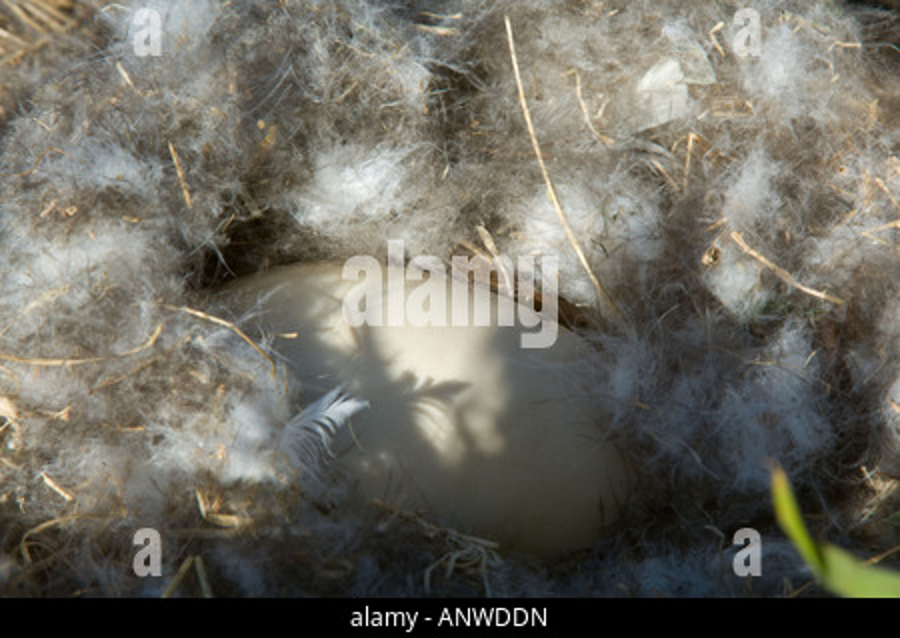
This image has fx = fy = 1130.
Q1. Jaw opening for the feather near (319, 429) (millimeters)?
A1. 9mm

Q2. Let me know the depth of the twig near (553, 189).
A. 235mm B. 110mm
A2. A

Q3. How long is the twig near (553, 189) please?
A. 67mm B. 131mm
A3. A

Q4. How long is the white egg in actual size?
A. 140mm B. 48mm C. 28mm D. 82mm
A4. D

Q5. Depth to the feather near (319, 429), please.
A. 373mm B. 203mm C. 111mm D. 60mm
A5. B

